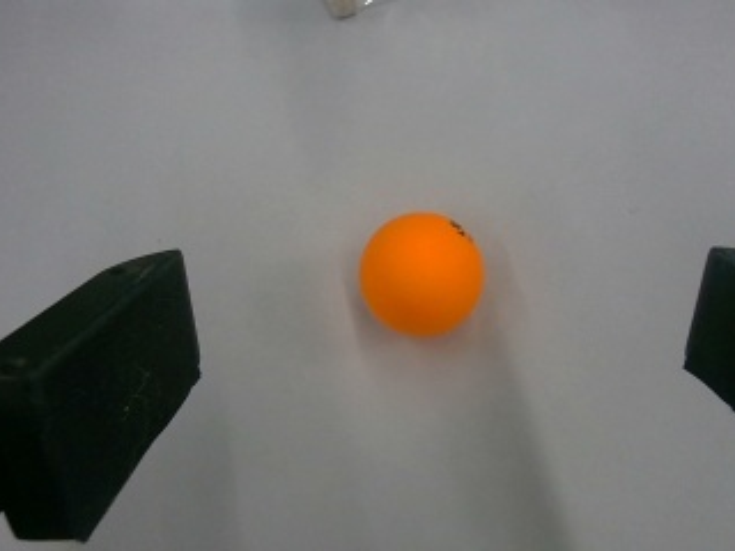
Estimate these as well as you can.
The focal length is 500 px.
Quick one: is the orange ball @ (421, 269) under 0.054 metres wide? Yes.
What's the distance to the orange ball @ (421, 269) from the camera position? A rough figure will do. Looks like 15 centimetres.
